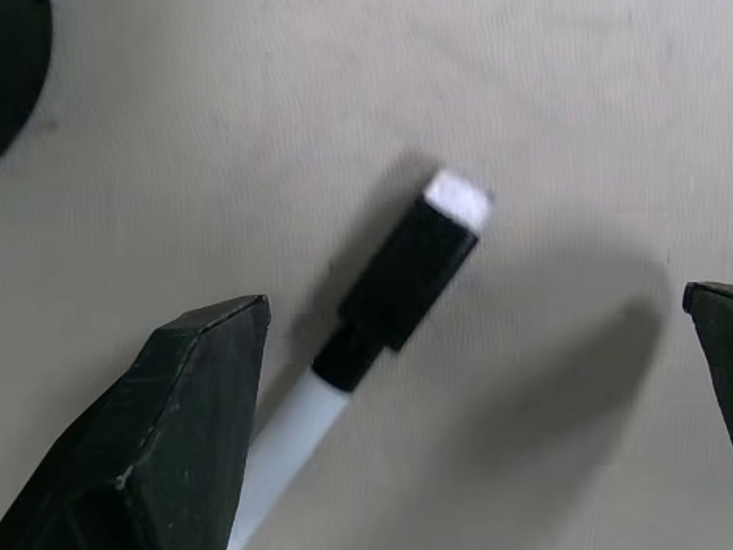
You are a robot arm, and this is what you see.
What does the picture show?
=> It shows a black-capped white marker lying on a pale surface between the dark fingers of a gripper.
How far does the black-capped marker at (x=369, y=319) lie from the point of view of this shot? Round it.
=> 4in.
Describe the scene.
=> A white marker with a black cap and a white tip on its end lies diagonally on a plain, light greyish surface. Dark gripper fingers reach in from the left and right edges, casting soft shadows. Part of a dark rounded object shows in the top left corner.
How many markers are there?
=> There is one marker.
How far into the scene is the point at (x=298, y=327), counting from the camera? Round it.
=> 4in.
